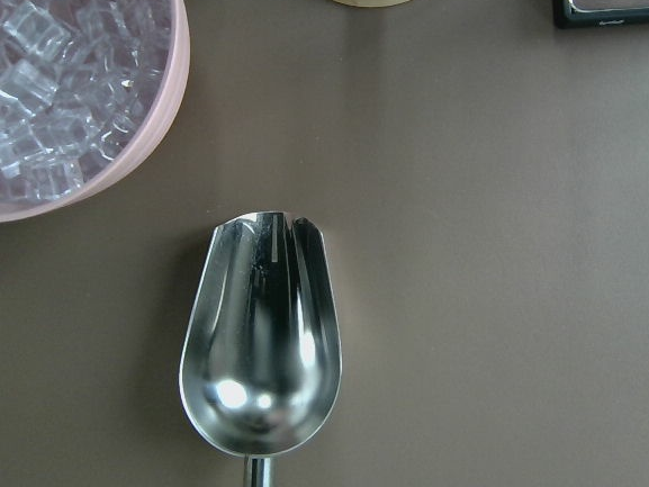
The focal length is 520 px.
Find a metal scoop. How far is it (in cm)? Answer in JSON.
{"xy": [260, 341], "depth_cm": 32.5}
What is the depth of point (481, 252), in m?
0.347
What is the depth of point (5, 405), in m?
0.352
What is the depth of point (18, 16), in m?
0.304
